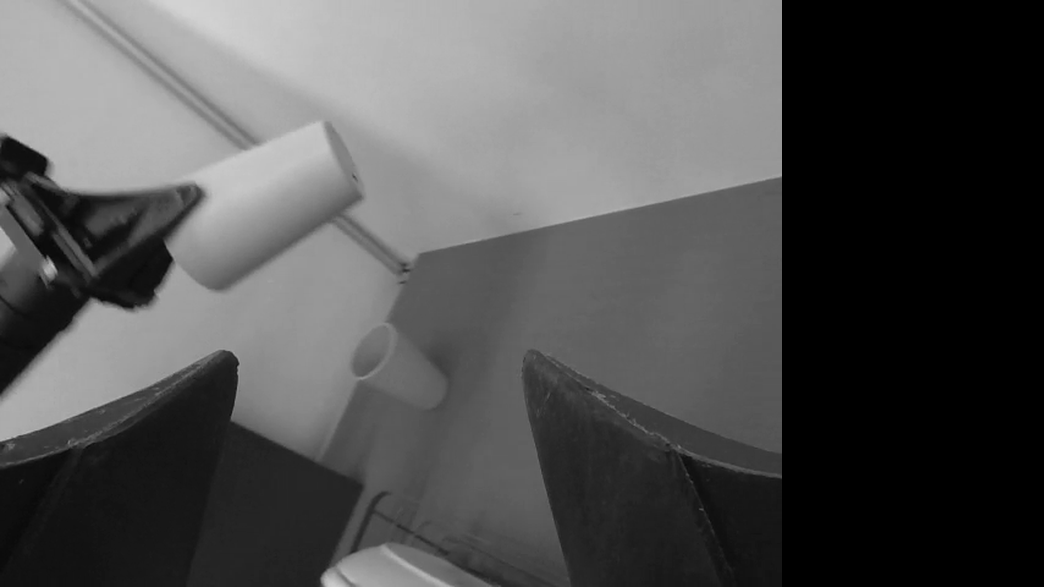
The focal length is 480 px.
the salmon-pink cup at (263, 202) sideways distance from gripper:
left 80 millimeters
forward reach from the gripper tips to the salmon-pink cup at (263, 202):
171 millimeters
